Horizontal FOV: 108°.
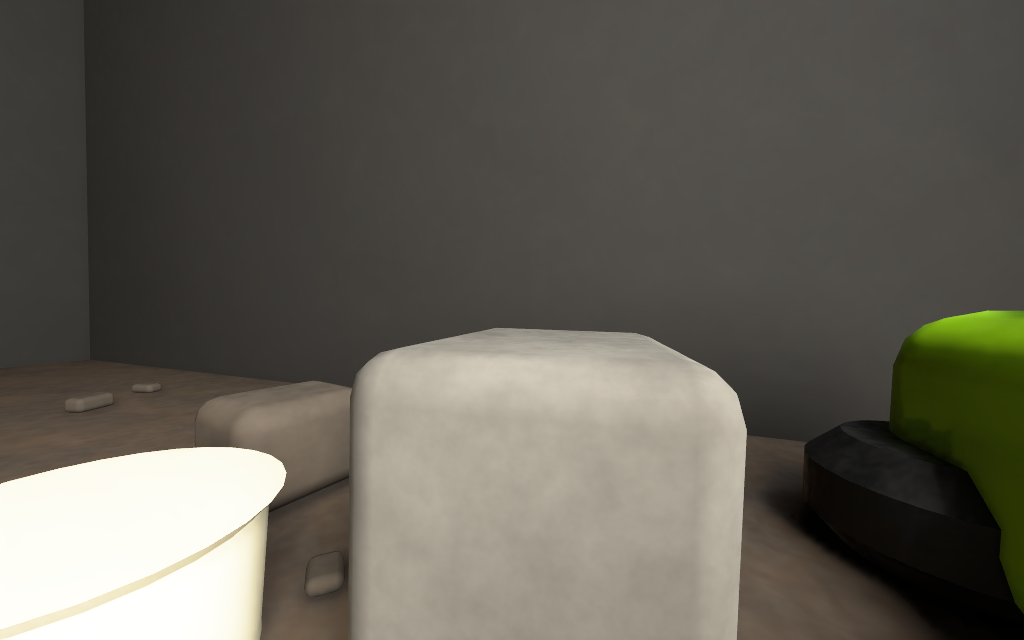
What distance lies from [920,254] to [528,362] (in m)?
1.627

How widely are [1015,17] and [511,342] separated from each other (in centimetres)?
194.6

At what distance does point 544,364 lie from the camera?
34.0cm

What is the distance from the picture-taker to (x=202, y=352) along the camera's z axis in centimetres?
233.5

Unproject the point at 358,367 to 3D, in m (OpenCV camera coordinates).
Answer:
(-0.811, 0.251, 1.961)

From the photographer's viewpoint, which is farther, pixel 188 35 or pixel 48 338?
pixel 48 338

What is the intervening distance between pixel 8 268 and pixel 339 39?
2.582 metres

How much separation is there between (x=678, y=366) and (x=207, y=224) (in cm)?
288.9

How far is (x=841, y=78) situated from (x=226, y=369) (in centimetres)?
325.8

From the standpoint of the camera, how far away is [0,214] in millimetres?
2309

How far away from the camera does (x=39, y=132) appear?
2.447m

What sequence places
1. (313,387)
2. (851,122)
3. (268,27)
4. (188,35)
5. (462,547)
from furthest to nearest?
1. (188,35)
2. (268,27)
3. (851,122)
4. (313,387)
5. (462,547)

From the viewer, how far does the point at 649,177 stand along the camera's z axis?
1487mm

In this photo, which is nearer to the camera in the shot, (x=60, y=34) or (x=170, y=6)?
(x=170, y=6)

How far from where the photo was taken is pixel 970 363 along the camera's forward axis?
0.605m

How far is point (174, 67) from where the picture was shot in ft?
7.684

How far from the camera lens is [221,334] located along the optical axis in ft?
7.472

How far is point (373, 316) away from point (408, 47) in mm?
1335

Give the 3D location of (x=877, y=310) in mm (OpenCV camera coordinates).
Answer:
(1252, -33, 1271)

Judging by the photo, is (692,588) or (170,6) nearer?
(692,588)

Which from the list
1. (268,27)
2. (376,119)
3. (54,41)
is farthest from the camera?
(54,41)

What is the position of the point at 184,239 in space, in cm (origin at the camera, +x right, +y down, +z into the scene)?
(-208.1, -51.1, 235.8)

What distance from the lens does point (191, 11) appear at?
7.481 ft
